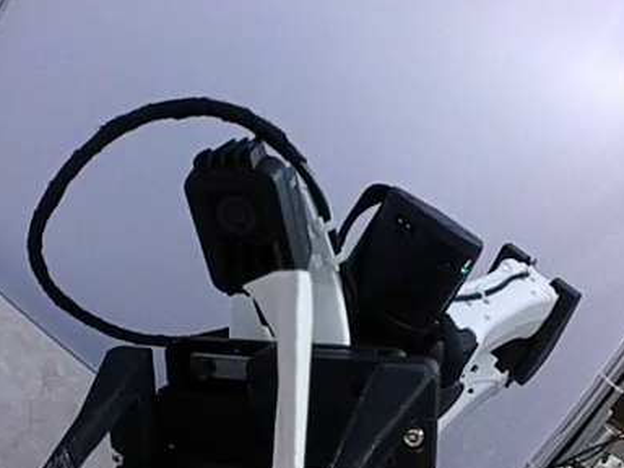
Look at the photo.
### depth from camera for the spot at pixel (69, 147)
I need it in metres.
The spot at pixel (69, 147) sits about 0.75 m away.

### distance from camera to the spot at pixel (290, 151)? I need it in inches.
Approximately 8 in.

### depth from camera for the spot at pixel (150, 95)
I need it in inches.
About 29 in from the camera.

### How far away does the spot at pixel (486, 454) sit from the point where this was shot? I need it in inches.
Looks like 28 in.

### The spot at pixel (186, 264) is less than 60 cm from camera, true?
No.

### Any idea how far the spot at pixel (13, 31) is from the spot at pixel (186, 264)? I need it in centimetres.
Roughly 45 cm in a straight line.

